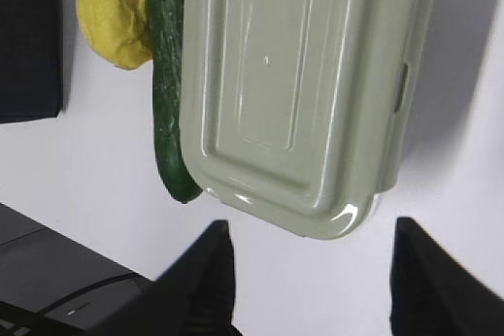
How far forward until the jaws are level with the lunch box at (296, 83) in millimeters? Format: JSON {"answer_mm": 77}
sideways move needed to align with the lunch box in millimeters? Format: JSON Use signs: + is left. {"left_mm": 3}
